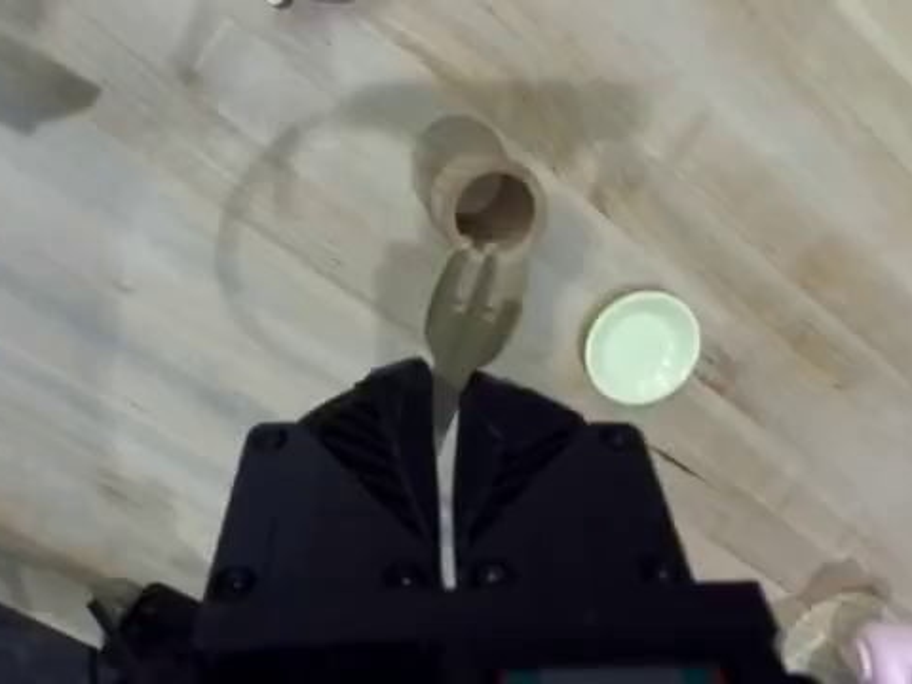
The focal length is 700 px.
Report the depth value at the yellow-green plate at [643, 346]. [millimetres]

469 millimetres

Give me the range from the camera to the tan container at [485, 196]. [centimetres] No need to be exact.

40 centimetres

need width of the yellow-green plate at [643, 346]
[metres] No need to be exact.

0.08 metres

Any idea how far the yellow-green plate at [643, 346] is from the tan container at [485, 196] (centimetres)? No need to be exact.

16 centimetres

